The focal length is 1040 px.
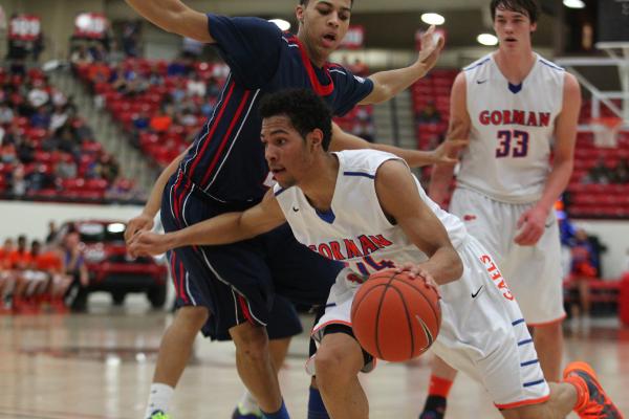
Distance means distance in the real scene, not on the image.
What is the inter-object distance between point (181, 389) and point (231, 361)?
2143 mm

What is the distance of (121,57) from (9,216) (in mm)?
9916

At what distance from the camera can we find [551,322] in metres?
5.53

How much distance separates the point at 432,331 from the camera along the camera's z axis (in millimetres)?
3562

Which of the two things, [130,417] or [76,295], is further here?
[76,295]

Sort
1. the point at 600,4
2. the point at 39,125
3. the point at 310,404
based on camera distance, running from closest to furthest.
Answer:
the point at 310,404 → the point at 600,4 → the point at 39,125

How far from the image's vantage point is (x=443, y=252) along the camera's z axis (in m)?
3.69

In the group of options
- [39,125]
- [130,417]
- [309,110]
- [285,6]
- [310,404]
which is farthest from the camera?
[285,6]

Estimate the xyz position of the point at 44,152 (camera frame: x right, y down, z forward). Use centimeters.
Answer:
(-624, -132, 2406)

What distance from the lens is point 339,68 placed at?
4754 mm

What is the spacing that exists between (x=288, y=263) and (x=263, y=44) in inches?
41.8

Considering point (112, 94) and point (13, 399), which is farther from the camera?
point (112, 94)

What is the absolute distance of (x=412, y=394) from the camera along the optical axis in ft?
23.6

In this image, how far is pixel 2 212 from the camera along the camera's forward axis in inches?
846

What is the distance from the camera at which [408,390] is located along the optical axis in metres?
7.43

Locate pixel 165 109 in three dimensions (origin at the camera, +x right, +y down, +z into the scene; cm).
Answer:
(-391, -262, 2725)

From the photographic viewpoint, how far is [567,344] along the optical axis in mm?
11867

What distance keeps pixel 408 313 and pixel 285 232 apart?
4.61 feet

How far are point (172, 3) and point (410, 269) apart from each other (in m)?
1.44

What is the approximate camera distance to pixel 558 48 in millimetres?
18562

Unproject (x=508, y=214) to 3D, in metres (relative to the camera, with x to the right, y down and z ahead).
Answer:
(1.03, 0.02, 5.49)

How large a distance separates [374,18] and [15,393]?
2661 centimetres

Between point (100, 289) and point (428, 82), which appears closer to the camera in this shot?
point (100, 289)
